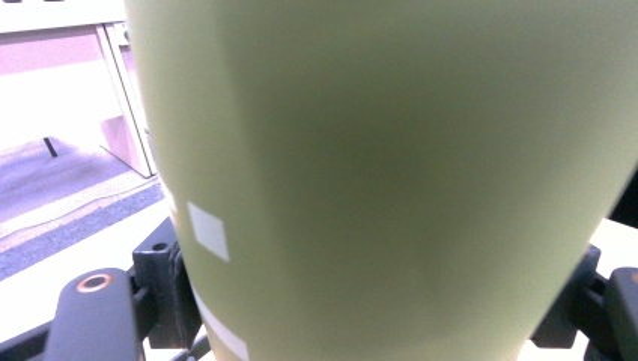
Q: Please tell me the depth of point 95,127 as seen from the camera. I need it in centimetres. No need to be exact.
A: 172 centimetres
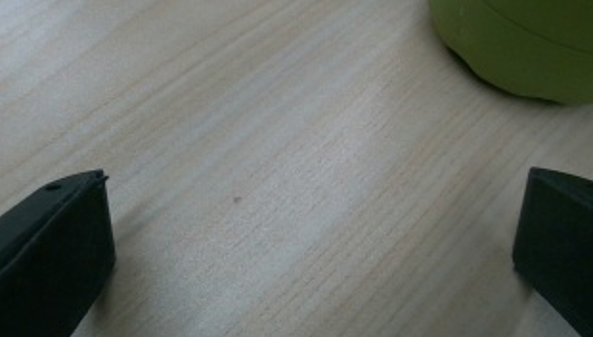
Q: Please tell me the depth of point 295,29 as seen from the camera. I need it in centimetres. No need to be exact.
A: 13 centimetres
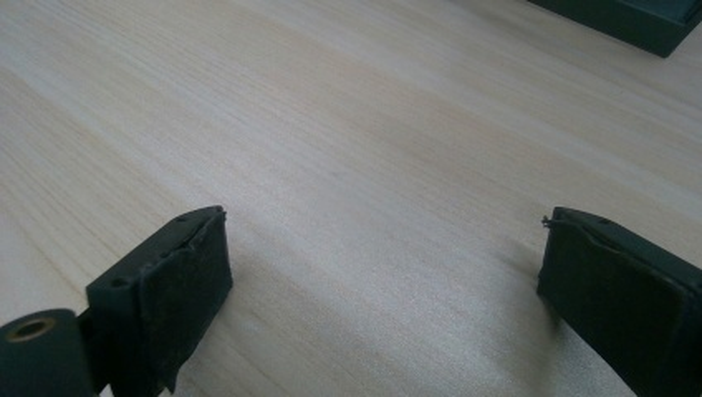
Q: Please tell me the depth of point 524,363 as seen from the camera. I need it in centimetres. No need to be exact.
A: 9 centimetres
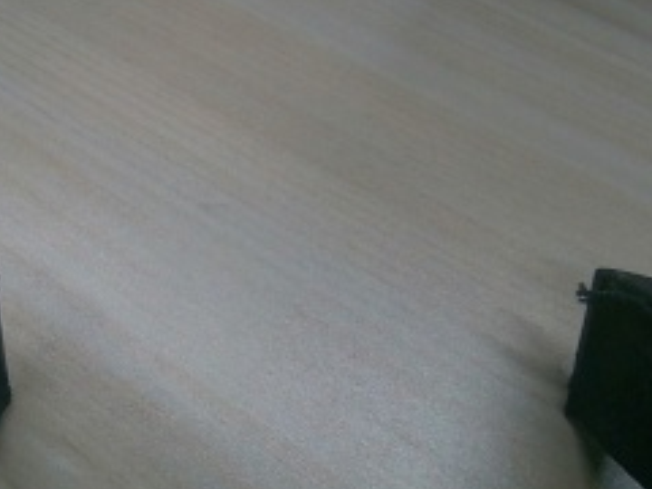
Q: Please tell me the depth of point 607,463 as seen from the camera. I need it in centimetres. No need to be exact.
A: 10 centimetres
